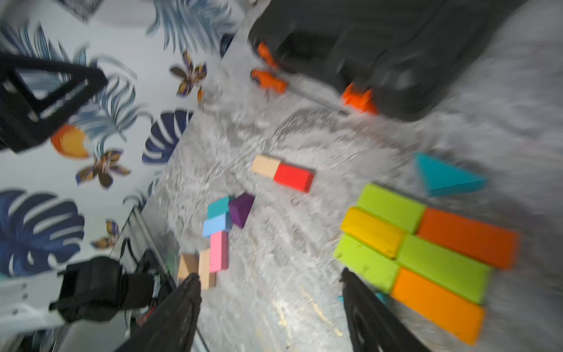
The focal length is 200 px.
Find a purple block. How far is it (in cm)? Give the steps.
Location: (241, 204)
Endpoints: (228, 204), (249, 212)
Apparent size = sqrt((249 - 228)^2 + (212 - 204)^2) = 22 px
Physical size: about 3.7 cm
Depth = focal length * physical size / apparent size = 200 * 3.7 / 22 = 33.6 cm
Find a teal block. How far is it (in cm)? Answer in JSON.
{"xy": [218, 207], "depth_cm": 37.6}
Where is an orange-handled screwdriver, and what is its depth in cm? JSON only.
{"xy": [268, 82], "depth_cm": 40.8}
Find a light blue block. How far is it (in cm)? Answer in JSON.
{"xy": [220, 224], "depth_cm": 35.5}
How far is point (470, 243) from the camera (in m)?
0.168
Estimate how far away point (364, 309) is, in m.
0.073
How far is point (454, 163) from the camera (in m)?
0.205
